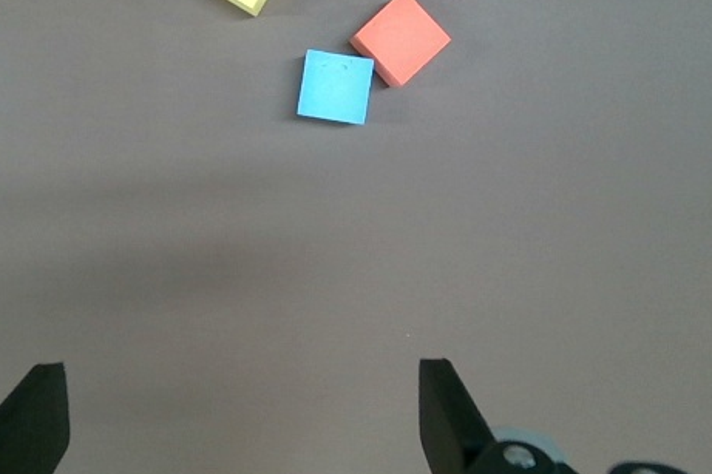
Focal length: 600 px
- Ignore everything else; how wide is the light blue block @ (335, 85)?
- 62 mm
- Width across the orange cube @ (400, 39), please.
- 63 mm
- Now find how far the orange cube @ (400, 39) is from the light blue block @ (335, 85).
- 70 mm
